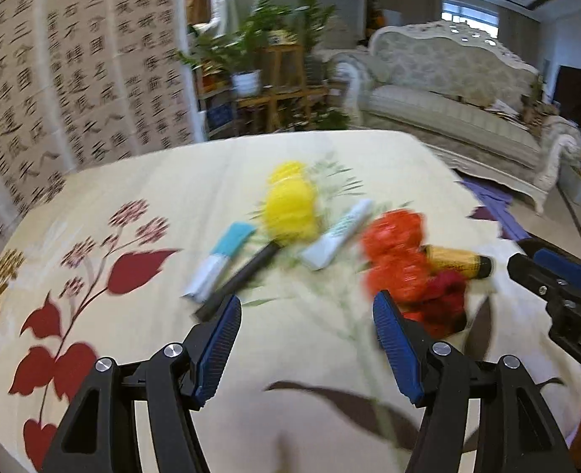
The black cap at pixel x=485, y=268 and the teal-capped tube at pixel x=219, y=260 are 23.0 cm apart.
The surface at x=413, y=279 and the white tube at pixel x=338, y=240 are 8.0 cm apart.
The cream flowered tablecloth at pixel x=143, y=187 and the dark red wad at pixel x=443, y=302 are 38.3 cm apart.
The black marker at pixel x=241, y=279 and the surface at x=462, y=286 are 16.0 cm apart.
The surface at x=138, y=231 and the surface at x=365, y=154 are 32.6 cm apart.
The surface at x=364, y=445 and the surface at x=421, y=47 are 246.2 cm apart.
